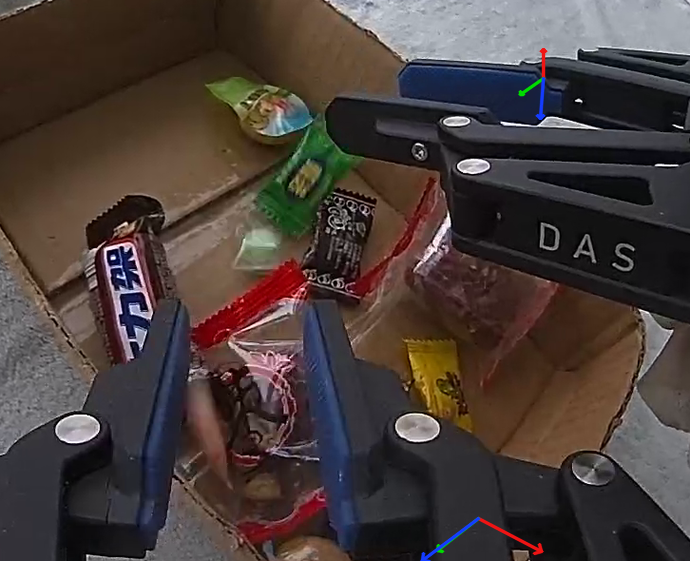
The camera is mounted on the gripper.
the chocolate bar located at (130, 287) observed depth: 18.4 centimeters
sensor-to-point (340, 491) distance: 7.6 centimeters
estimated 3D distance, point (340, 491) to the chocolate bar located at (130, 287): 13.1 centimeters
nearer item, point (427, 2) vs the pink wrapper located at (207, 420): the pink wrapper located at (207, 420)
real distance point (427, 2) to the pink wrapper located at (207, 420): 33.7 centimeters
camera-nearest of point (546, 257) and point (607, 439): point (546, 257)
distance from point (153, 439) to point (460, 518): 4.5 centimeters
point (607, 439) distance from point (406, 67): 14.6 centimeters
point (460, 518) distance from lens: 6.7 centimeters
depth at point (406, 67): 19.4 centimeters
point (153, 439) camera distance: 8.1 centimeters
